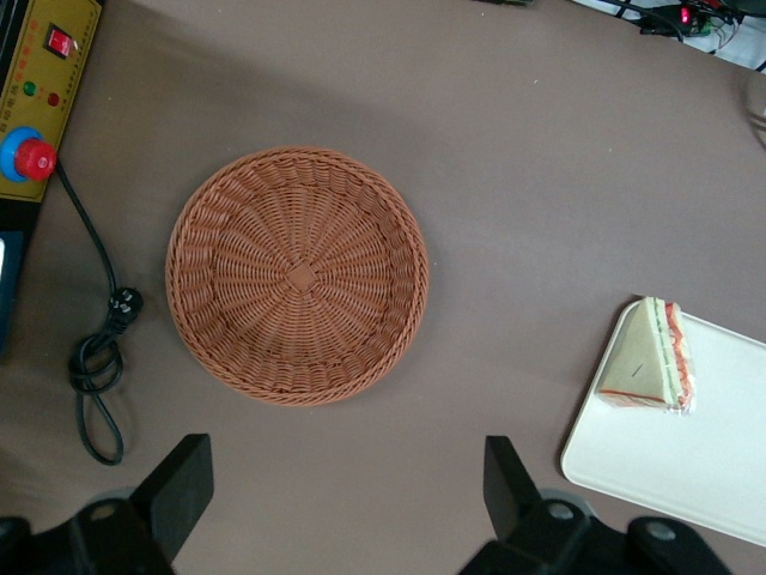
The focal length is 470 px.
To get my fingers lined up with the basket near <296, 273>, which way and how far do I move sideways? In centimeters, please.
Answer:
9.4 cm left
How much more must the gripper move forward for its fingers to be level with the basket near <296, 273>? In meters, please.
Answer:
~0.403 m
